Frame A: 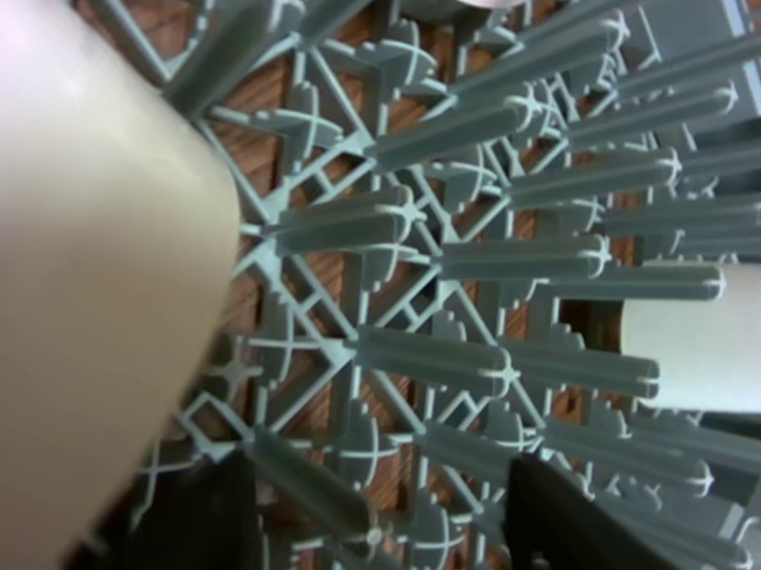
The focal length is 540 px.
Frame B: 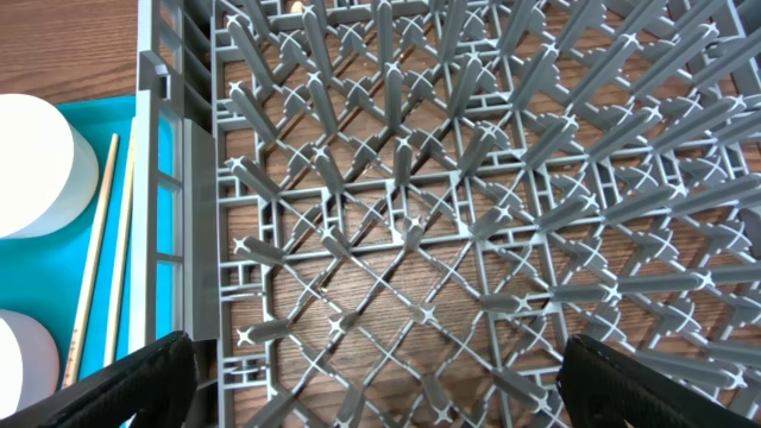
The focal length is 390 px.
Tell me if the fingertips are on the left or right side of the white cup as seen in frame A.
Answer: left
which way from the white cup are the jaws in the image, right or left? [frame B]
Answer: right
